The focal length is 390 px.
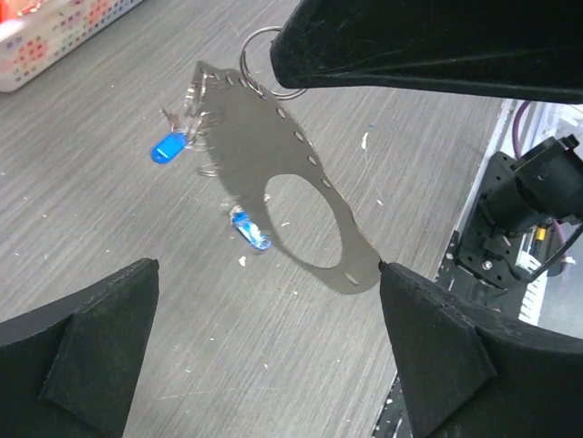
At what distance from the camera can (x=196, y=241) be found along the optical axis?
0.400 metres

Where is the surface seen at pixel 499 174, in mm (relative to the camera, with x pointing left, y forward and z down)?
(-280, 540, -59)

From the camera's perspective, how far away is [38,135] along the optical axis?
40.4 centimetres

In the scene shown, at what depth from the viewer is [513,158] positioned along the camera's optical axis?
0.565 meters

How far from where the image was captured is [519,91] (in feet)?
0.289

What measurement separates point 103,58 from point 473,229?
19.56 inches

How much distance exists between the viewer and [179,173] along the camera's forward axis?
0.428 m

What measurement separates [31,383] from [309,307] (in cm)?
34.4

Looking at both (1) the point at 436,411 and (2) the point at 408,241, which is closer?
(1) the point at 436,411

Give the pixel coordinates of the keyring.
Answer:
(253,147)

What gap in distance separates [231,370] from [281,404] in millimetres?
55

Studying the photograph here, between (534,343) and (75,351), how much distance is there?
92mm

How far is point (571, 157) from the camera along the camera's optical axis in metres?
0.386

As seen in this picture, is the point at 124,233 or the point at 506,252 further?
the point at 506,252

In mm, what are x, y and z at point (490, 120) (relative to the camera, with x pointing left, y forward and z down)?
(-298, 600, -147)

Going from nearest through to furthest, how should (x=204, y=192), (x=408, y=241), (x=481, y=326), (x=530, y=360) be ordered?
(x=530, y=360) < (x=481, y=326) < (x=204, y=192) < (x=408, y=241)

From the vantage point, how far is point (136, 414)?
1.056 feet

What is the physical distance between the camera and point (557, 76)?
8.4cm
